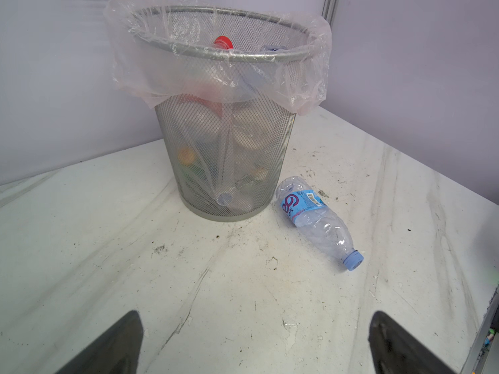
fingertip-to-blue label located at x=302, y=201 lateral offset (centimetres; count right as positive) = 8.7
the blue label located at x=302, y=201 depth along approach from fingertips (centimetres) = 30.7
